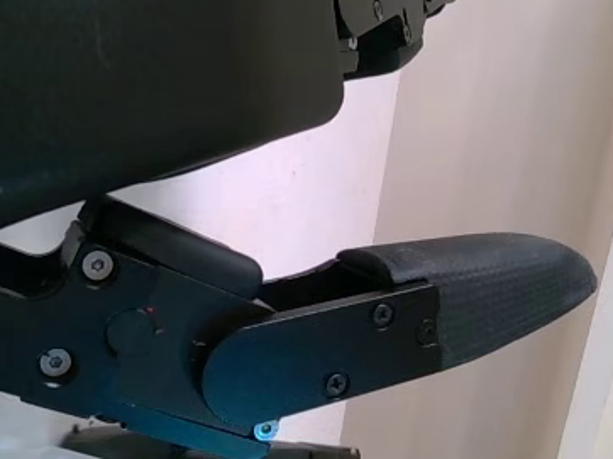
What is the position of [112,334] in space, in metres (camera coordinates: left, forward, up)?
(0.028, 0.094, -0.015)

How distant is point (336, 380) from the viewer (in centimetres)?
10.3

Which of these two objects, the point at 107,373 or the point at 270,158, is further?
the point at 270,158

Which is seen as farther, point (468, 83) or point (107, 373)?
point (468, 83)

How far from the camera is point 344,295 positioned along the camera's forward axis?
104 mm

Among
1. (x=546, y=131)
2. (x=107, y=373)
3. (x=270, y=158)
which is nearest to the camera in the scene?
(x=107, y=373)

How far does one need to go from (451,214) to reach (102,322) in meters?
0.542

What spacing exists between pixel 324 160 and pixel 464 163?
0.180 meters

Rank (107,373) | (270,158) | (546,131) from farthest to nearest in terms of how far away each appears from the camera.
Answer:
(546,131), (270,158), (107,373)

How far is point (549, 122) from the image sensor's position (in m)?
0.580

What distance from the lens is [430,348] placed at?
0.347 feet

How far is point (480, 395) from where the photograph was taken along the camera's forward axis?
60.4 centimetres

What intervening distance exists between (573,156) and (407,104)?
0.494 ft

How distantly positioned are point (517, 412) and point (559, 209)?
183 mm

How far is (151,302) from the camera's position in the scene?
9.6cm

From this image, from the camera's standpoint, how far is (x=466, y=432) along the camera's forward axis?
60.9 cm

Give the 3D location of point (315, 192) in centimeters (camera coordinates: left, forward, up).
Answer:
(-0.6, 47.2, 2.6)

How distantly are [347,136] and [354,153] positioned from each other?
2.7 centimetres

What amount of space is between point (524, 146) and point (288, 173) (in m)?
0.260

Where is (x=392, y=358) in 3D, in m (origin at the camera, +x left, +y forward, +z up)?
(-0.013, 0.104, -0.020)

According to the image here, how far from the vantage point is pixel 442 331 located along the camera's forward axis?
0.106 m

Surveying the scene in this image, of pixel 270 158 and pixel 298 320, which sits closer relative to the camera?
pixel 298 320

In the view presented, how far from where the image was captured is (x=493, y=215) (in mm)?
598
